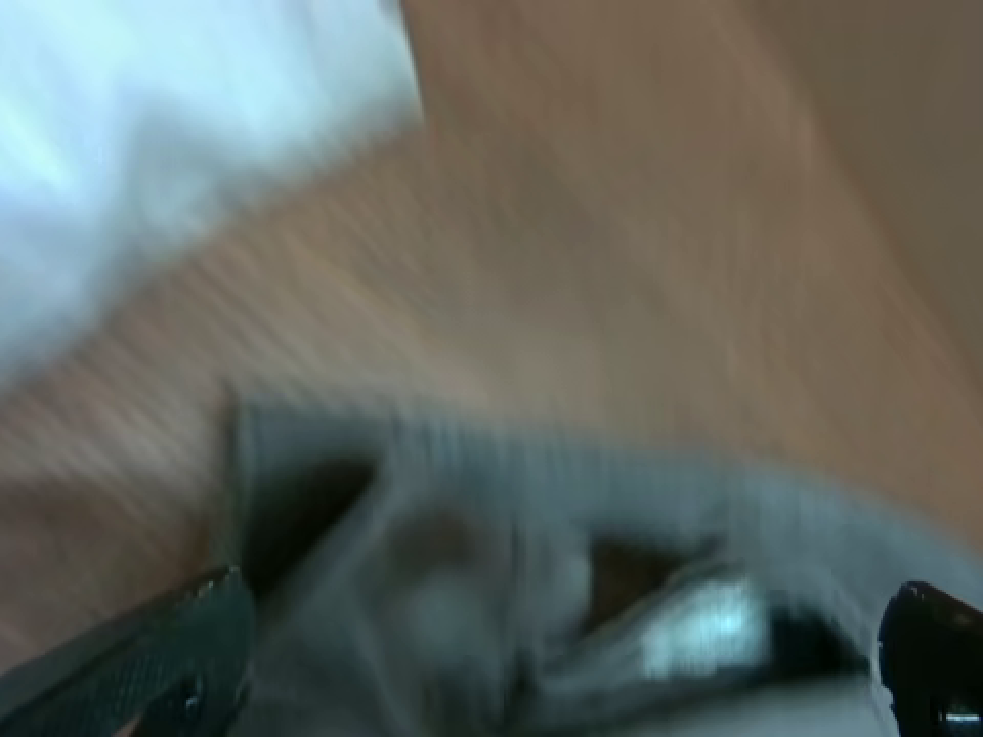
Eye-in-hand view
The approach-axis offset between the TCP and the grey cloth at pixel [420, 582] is 7.6 centimetres.
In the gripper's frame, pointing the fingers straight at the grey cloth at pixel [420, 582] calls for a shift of 4.4 centimetres to the left and 6.9 centimetres down.
